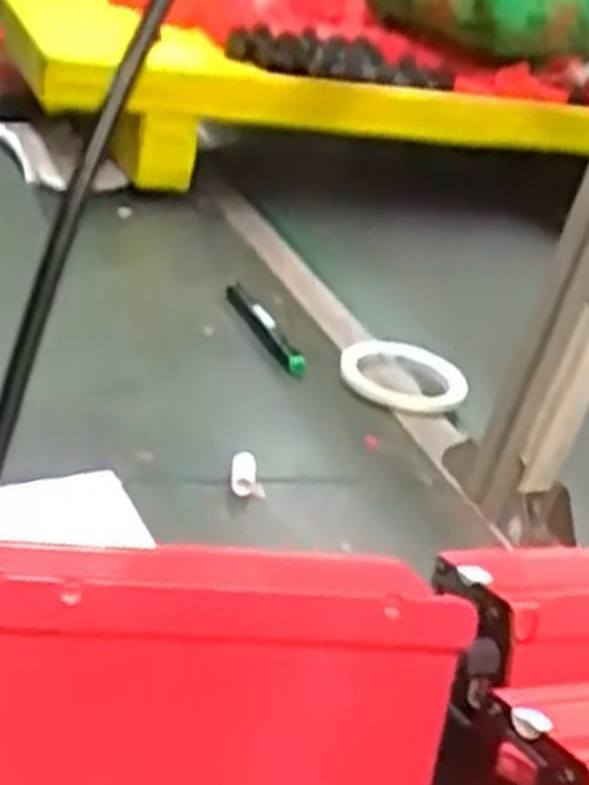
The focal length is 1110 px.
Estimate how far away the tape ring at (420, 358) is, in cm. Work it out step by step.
Opposite edges: (339, 361), (468, 393)
Actual size ≈ 10.8 cm
Apparent size = √((468 − 339)² + (393 − 361)²) = 133 px
Distance = focal length × actual size ÷ apparent size = 1110 × 10.8 ÷ 133 = 90.1 cm
